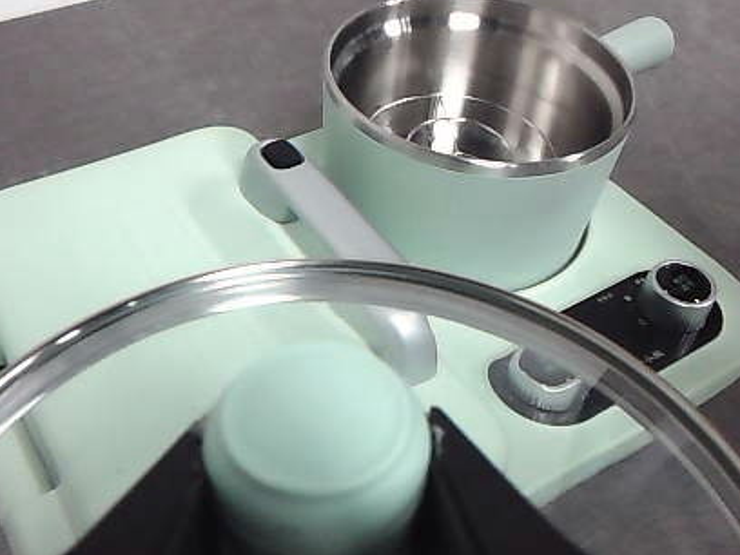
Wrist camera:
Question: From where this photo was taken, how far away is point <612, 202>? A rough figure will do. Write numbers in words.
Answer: Forty-nine centimetres.

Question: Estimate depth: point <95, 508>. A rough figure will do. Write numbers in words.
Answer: Twenty-five centimetres.

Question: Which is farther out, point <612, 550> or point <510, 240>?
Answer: Point <510, 240>.

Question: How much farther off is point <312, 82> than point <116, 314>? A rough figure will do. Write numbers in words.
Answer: Forty-six centimetres.

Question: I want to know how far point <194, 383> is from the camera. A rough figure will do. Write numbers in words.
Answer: Twenty-four centimetres.

